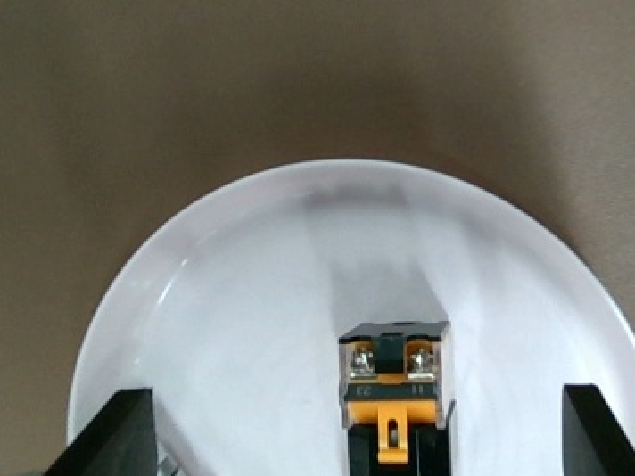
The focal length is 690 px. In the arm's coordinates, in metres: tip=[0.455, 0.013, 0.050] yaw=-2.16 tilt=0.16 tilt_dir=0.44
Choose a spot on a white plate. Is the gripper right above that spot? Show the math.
White plate: pixel (227, 312)
Spot straight below the gripper: (378, 356)
Error right in the picture ~ -0.055 m
Error up in the picture ~ 0.003 m
Picture right, in the arm's axes = (cos(yaw), sin(yaw)) = (cos(-2.16), sin(-2.16)) = (-0.556, -0.831)
Picture up, in the arm's axes = (-sin(yaw), cos(yaw)) = (0.831, -0.556)
Move = error right * picture right + error up * picture up = -0.055 * (-0.556, -0.831) + 0.003 * (0.831, -0.556) = (0.033, 0.044) m
Target = tip + move = (0.455, 0.013) + (0.033, 0.044) = (0.488, 0.057) m
Length of the move = sqrt(0.033**2 + 0.044**2) = 0.055 m
Lined up (within 0.02 m)? 0.055 >= 0.02, so no
